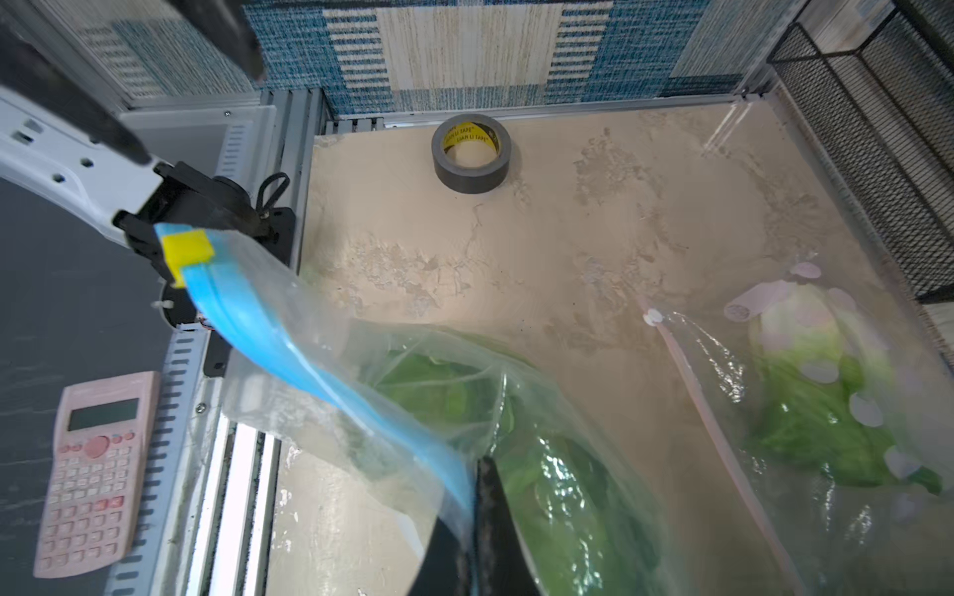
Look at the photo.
**If the gripper were directly over the tape roll but should be over the pink calculator, which way should it shift to correct the error, right or left?**
left

**From the camera's view, a person staring at the pink calculator hears 'look at the tape roll'. Which way do they turn, left or right?**
right

